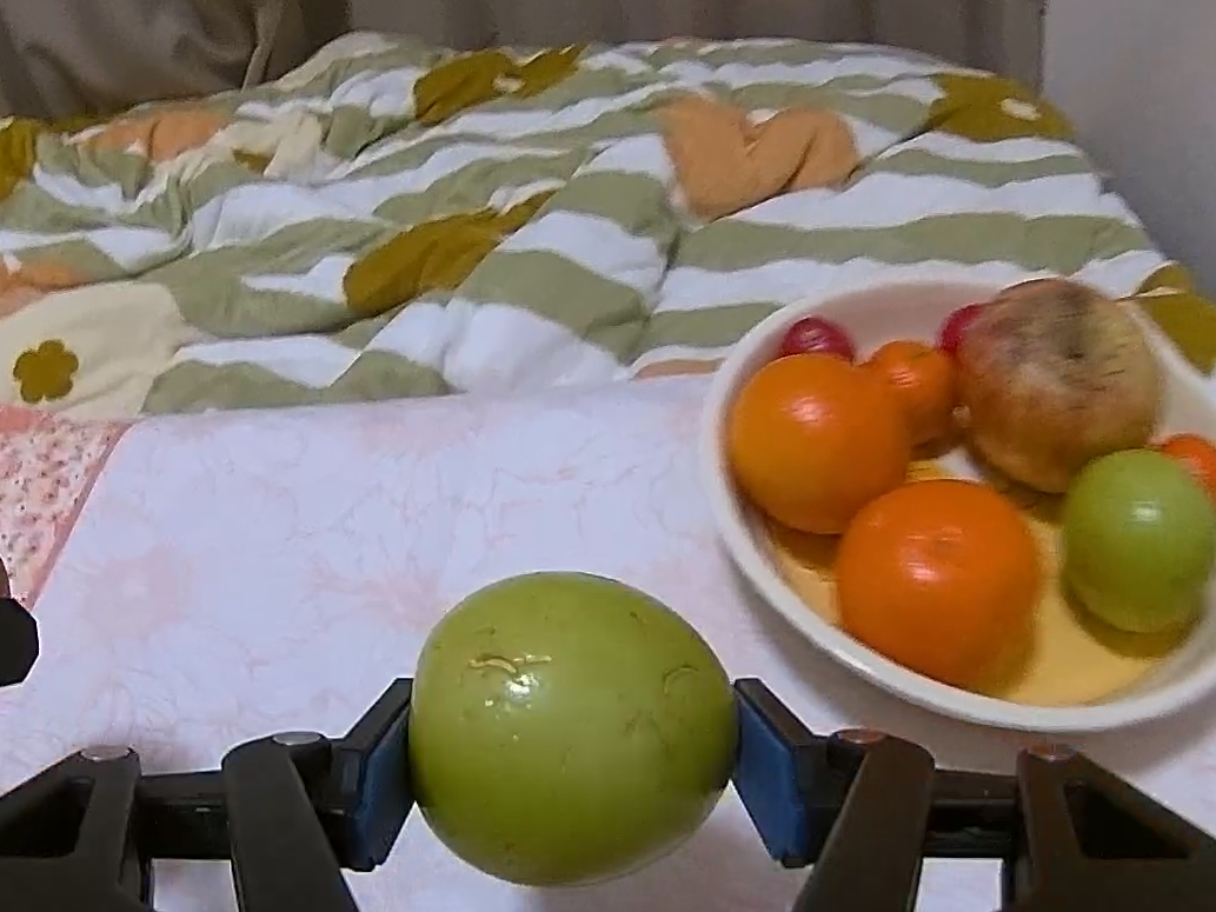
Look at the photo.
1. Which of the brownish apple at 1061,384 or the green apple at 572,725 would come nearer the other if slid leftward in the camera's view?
the brownish apple
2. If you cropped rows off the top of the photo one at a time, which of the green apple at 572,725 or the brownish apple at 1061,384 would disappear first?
the brownish apple
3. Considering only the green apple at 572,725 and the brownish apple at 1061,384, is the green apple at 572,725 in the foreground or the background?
the foreground
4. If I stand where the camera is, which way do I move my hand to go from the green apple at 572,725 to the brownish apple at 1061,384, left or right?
right
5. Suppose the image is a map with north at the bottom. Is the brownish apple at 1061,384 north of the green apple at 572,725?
no
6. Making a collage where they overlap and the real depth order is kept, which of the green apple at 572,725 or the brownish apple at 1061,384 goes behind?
the brownish apple
